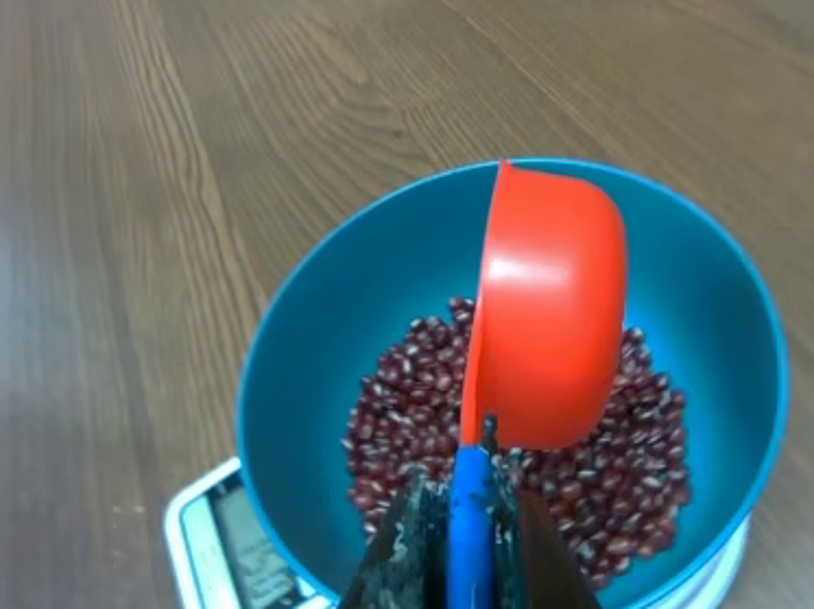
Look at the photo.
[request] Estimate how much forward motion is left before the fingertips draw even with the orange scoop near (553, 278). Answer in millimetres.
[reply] 54 millimetres.
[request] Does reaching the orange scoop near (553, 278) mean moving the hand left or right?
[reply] Right.
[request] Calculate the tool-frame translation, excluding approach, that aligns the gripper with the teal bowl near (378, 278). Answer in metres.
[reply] 0.046 metres left, then 0.049 metres down.
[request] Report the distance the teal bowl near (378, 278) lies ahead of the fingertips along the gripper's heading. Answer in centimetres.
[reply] 18.0 centimetres.
